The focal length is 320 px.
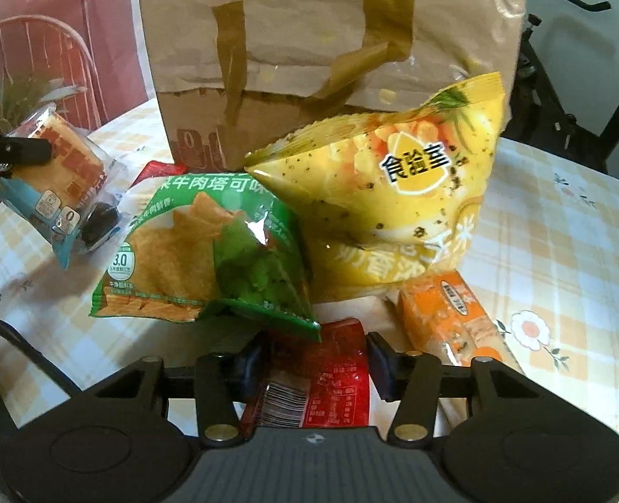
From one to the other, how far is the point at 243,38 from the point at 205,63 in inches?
1.75

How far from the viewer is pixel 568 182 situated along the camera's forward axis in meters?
0.291

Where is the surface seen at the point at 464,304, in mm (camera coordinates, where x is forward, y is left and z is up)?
(146, -77, -26)

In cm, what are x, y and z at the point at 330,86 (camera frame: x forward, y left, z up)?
(17.7, -1.2, 9.9)

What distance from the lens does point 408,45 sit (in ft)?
0.470

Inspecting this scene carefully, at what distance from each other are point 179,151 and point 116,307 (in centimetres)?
21.7

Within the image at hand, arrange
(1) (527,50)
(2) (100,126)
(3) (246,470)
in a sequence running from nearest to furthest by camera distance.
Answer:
(3) (246,470), (2) (100,126), (1) (527,50)

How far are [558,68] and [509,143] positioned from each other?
3.558ft

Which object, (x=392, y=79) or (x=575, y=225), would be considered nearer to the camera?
(x=392, y=79)

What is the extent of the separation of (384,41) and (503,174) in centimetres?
22.4

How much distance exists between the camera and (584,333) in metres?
0.153

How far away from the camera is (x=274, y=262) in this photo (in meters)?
0.125

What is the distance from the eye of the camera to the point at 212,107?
23.7 cm

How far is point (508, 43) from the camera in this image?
0.116 m

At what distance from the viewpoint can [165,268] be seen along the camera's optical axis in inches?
5.08

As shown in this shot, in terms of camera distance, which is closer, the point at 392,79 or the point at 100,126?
the point at 392,79

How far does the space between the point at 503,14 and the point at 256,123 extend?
182mm

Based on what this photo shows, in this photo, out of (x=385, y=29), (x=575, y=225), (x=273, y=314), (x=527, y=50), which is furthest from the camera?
(x=527, y=50)

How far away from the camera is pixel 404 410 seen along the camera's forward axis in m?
0.063

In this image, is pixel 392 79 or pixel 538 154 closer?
pixel 392 79

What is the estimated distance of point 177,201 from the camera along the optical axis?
0.140 meters

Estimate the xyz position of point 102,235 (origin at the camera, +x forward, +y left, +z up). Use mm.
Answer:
(234, 176, 15)

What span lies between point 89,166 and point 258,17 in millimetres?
164
